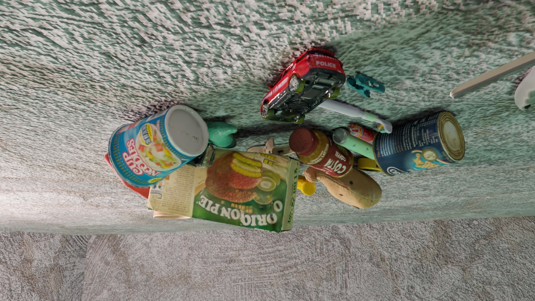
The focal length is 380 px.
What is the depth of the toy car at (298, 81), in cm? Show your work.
Edges: (263, 118), (332, 52)
Physical size ≈ 10.2 cm
Apparent size = sqrt((332 - 263)^2 + (118 - 52)^2) = 95 px
Distance = focal length * physical size / apparent size = 380 * 10.2 / 95 = 40.8 cm
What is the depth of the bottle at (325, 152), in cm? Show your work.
Edges: (292, 132), (348, 172)
Physical size ≈ 11.6 cm
Apparent size = sqrt((348 - 292)^2 + (172 - 132)^2) = 69 px
Distance = focal length * physical size / apparent size = 380 * 11.6 / 69 = 63.9 cm
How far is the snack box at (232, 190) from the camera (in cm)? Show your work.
Edges: (150, 187), (294, 207)
Physical size ≈ 23.3 cm
Apparent size = sqrt((294 - 150)^2 + (207 - 187)^2) = 145 px
Distance = focal length * physical size / apparent size = 380 * 23.3 / 145 = 61.1 cm
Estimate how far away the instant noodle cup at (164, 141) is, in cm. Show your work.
Edges: (115, 171), (201, 116)
Physical size ≈ 13.8 cm
Apparent size = sqrt((201 - 115)^2 + (171 - 116)^2) = 102 px
Distance = focal length * physical size / apparent size = 380 * 13.8 / 102 = 51.4 cm
